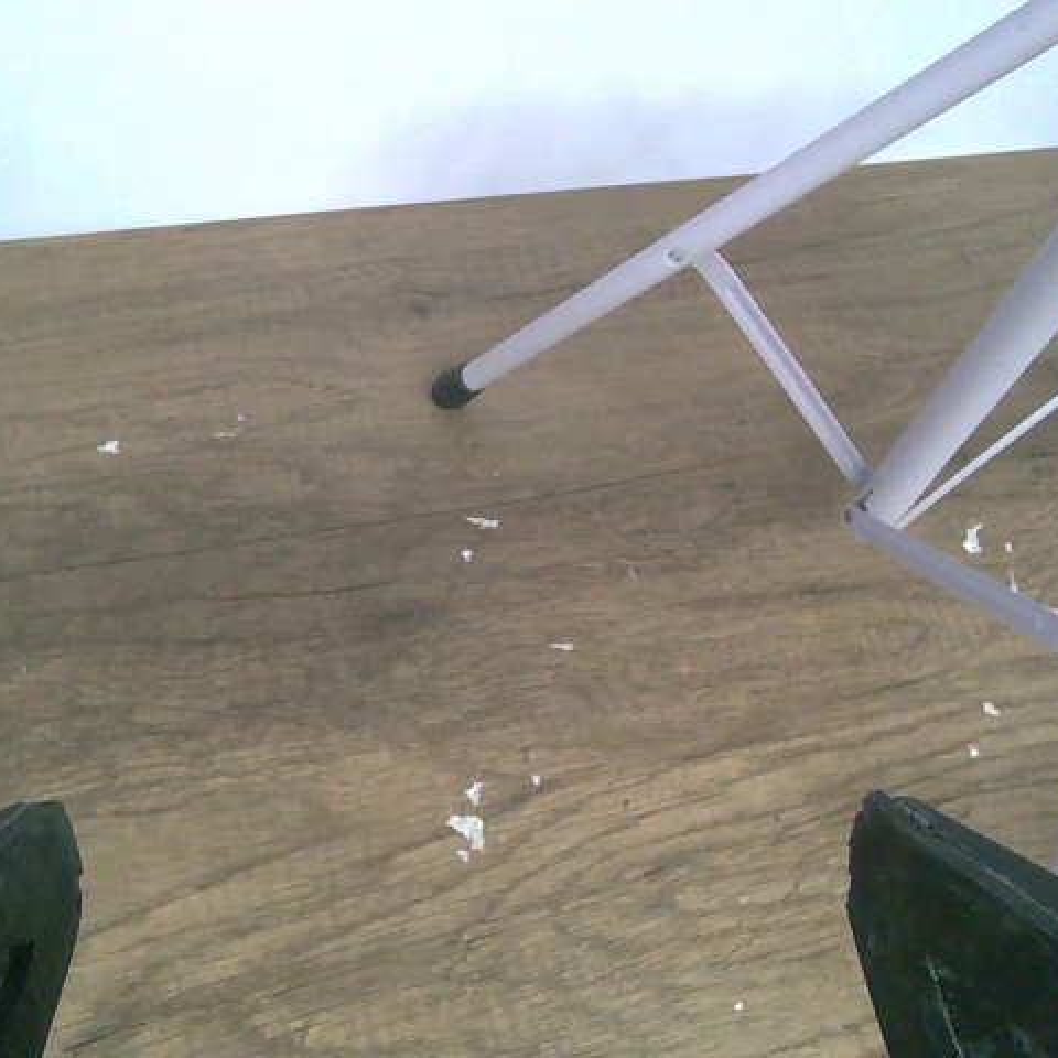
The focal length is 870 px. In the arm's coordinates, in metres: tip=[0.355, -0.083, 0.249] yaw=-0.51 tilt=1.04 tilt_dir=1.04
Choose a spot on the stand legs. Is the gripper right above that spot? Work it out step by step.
Stand legs: pixel (781, 199)
Going straight down, the gripper lands at: (441, 1037)
Error right in the picture ≈ 0.107 m
Error up in the picture ≈ 0.220 m
Picture right, in the arm's axes = (cos(yaw), sin(yaw)) = (cos(-0.51), sin(-0.51)) = (0.873, -0.488)
Picture up, in the arm's axes = (-sin(yaw), cos(yaw)) = (0.488, 0.873)
Move = error right · picture right + error up · picture up = 0.107 · (0.873, -0.488) + 0.220 · (0.488, 0.873) = (0.201, 0.140) m
Goal = tip + move = (0.355, -0.083) + (0.201, 0.140) = (0.556, 0.057) m
Length of the move = √(0.201² + 0.140²) = 0.245 m
Lined up (within 0.02 m)? 0.245 ≥ 0.02, so no
